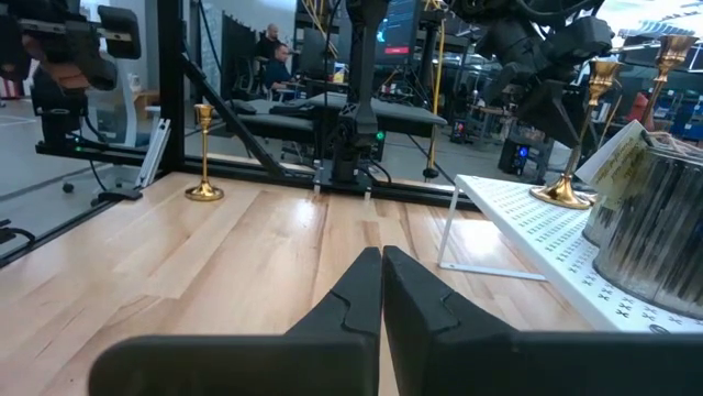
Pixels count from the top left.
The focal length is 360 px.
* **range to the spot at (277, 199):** 68.2 centimetres
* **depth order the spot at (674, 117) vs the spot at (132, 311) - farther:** the spot at (674, 117)
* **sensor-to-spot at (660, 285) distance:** 21.8 centimetres
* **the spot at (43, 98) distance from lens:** 70.1 centimetres
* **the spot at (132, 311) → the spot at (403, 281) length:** 35.9 centimetres
